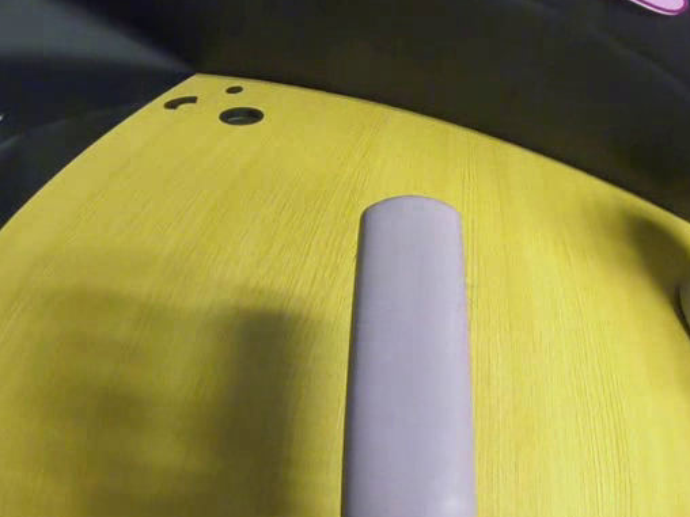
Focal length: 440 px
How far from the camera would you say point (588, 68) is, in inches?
That's 17.4 inches.
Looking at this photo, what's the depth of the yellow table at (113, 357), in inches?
Estimated at 10.1 inches.
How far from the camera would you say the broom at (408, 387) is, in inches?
Its depth is about 4.2 inches.
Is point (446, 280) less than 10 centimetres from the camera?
nope
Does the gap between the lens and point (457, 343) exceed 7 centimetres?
yep
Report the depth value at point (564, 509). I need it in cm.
I'd say 21.2 centimetres.
